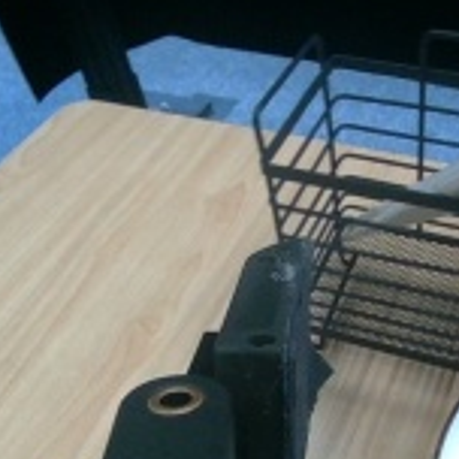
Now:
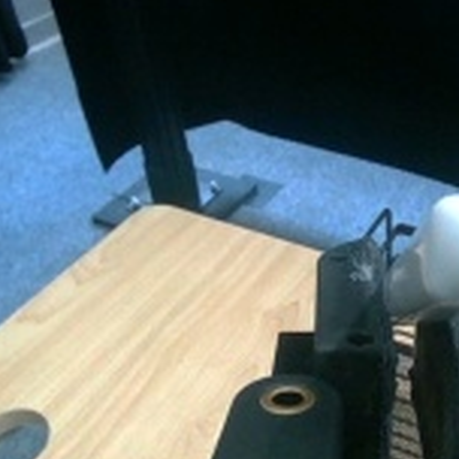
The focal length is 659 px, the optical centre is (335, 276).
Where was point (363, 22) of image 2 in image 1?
out of view
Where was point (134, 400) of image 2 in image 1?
[68, 303]
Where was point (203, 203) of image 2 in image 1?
hidden
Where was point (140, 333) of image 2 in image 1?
[70, 234]
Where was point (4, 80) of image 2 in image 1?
out of view
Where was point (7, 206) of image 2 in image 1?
out of view
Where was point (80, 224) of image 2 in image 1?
hidden
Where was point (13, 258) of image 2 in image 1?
out of view
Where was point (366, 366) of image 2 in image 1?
on the gripper
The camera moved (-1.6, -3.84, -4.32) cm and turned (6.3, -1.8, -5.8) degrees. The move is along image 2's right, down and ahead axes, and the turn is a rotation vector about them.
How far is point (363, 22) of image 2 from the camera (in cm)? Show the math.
Same point in image 1: out of view, so can't triangulate
Estimated depth ≈ 124.7 cm
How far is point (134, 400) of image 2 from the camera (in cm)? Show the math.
Same point in image 1: (68, 303)
Lens distortion: small
With the camera's turn undone = (68, 303) rotated by (-6.3, 1.8, 5.8) degrees = (85, 349)
Parallax in y = 349 - 400 = -51 px
Pixels from centre = 349 - 276 = 73 px
Depth = (focal length · move down - pixels from centre · move ahead) / parallax = (659 · (-3.84) - 73 · (-4.32)) / (-51) = (-2530.56 - (-315.36)) / (-51) = -2215.2 / (-51) = 43.4 cm
